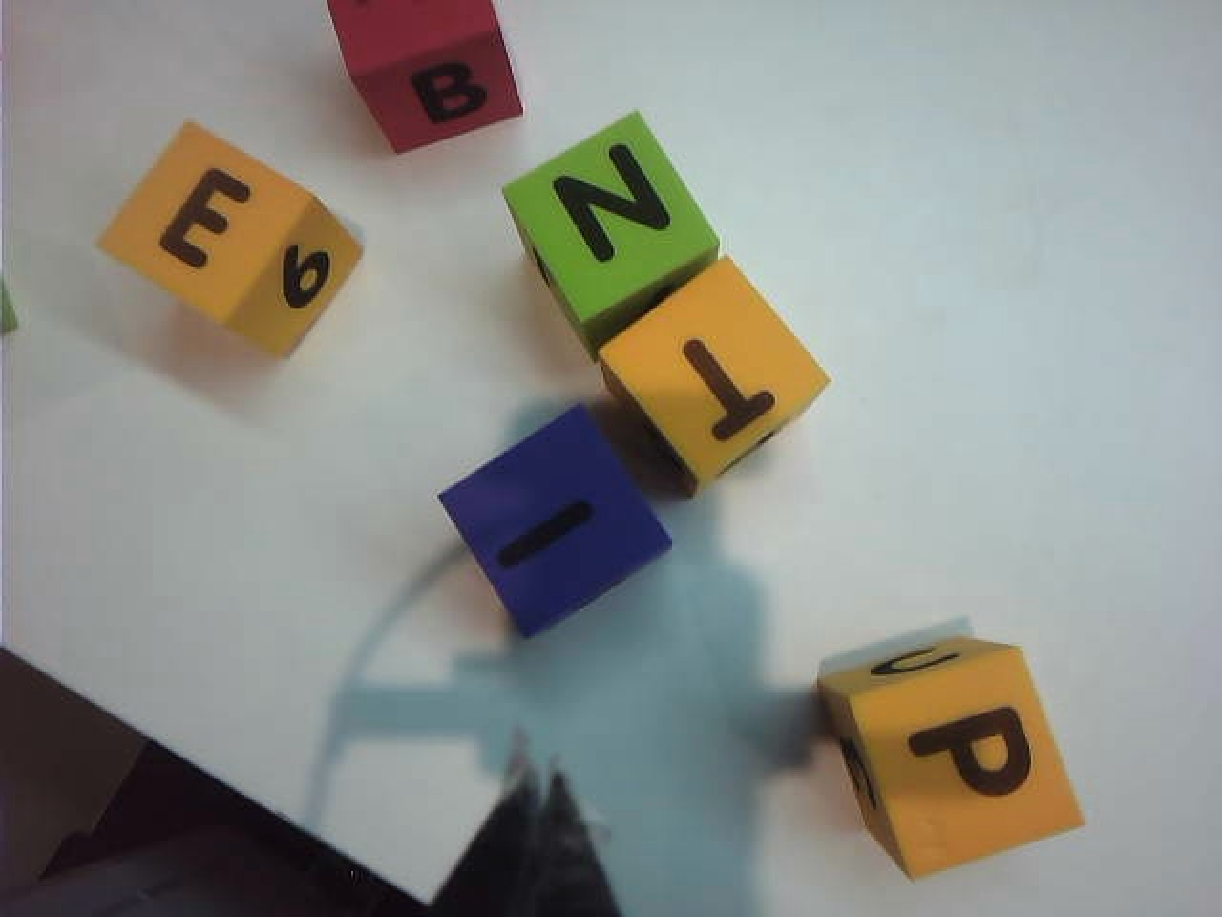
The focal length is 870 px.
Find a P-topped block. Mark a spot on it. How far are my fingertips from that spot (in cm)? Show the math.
Where the fingertips would meet: at (540, 794), depth ≈ 9.6 cm
P-topped block: at (949, 759), depth ≈ 24.0 cm
Ahead = object depth - fingertip depth = 24.0 - 9.6 = 14.4 cm
Right of the fingertips ≈ 9.9 cm
Down from the fingertips ≈ 4.6 cm
Straight-line distance = √(ahead² + right² + down²) = √(14.4² + 9.9² + 4.6²) = 18.1 cm
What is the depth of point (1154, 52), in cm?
32.2
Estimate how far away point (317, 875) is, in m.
0.876
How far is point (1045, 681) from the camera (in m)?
0.290
